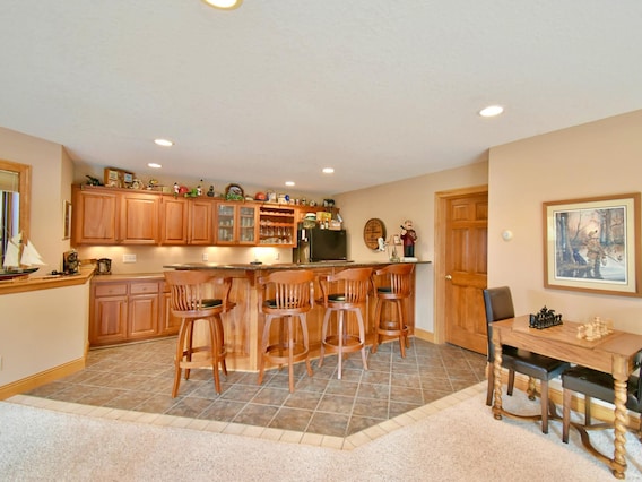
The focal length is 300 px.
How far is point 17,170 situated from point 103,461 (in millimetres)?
2902

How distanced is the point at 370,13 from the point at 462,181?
3.11 m

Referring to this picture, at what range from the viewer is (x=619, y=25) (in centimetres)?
140

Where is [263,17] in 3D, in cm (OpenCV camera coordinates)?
(-26, -105, 145)

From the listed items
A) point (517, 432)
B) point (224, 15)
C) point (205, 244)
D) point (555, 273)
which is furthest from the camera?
point (205, 244)

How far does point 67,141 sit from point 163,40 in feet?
8.65

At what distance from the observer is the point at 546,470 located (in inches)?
73.4

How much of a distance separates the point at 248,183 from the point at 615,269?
16.5 feet

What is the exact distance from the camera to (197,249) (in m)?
5.37

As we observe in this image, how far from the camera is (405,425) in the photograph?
234 centimetres

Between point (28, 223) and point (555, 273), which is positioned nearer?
point (555, 273)

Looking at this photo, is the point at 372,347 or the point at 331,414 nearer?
the point at 331,414

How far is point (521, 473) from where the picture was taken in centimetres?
184

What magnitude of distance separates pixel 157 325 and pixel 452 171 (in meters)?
4.71

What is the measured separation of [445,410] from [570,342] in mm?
1129

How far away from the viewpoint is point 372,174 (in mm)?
4596

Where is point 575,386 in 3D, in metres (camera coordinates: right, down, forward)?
(1.78, 1.01, 2.04)

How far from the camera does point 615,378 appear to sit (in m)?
1.84

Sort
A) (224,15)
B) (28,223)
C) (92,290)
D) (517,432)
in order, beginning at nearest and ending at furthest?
(224,15) < (517,432) < (28,223) < (92,290)

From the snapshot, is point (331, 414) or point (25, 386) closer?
point (331, 414)

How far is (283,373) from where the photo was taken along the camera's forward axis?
335 cm

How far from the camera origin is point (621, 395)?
182 cm

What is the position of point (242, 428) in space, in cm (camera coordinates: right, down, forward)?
(-59, 143, 236)
